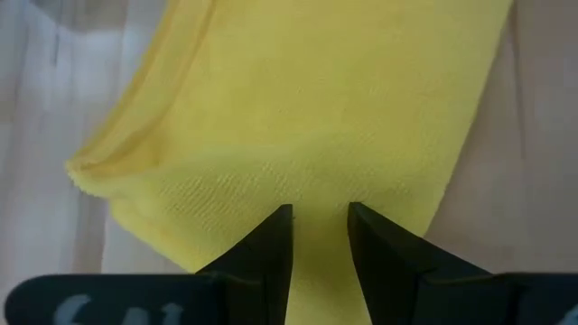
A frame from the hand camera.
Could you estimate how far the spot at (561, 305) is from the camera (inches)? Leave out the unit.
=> 1.4
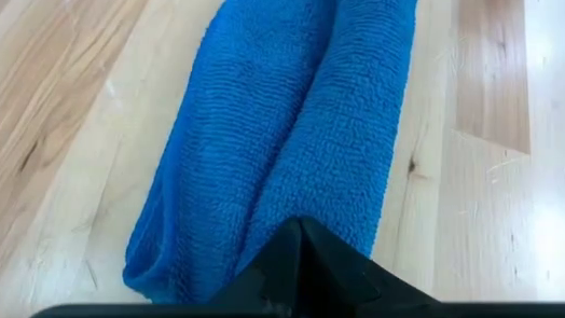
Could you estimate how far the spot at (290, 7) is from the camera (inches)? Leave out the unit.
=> 5.7
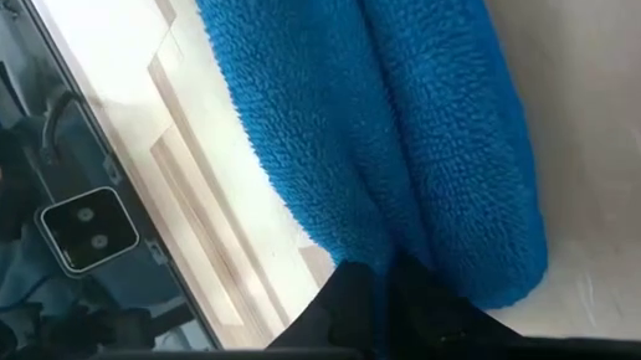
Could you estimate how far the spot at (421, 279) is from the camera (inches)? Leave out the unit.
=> 3.3
